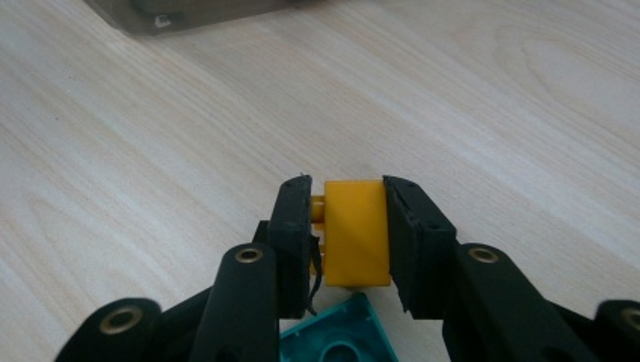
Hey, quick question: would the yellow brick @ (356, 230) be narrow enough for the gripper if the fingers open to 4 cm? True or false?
True.
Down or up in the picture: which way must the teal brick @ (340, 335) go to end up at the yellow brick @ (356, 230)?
Up.
